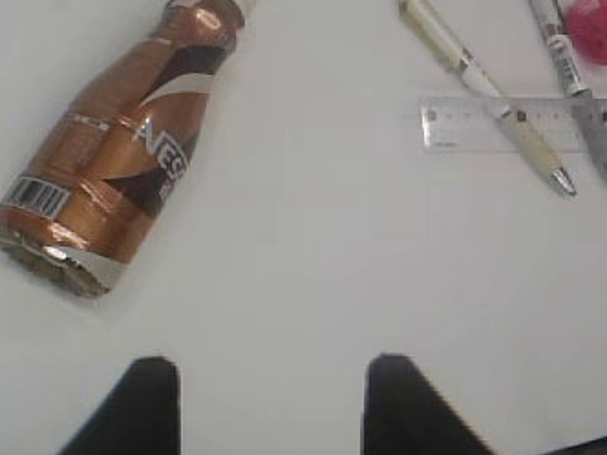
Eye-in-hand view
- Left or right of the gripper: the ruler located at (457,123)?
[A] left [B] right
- [B]
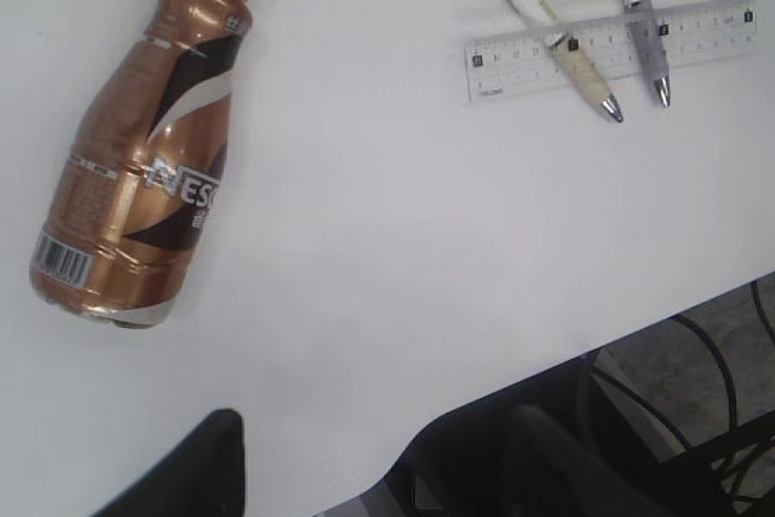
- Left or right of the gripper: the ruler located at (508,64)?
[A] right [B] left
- [A]
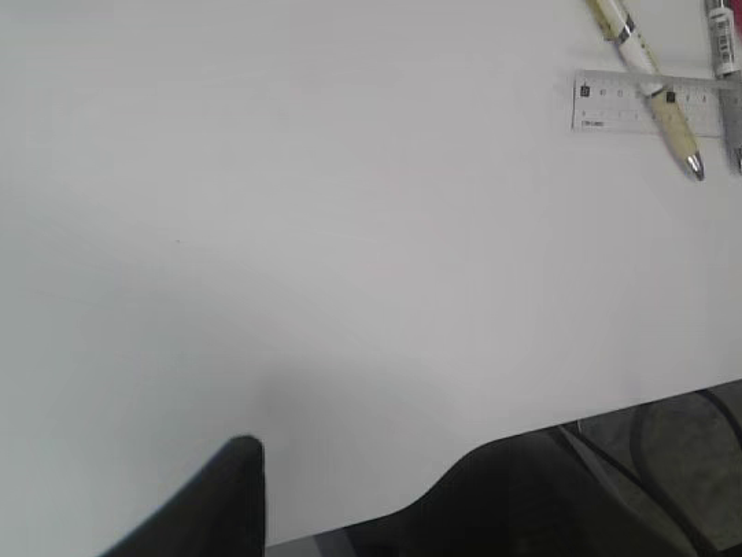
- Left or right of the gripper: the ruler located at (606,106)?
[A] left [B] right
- [B]
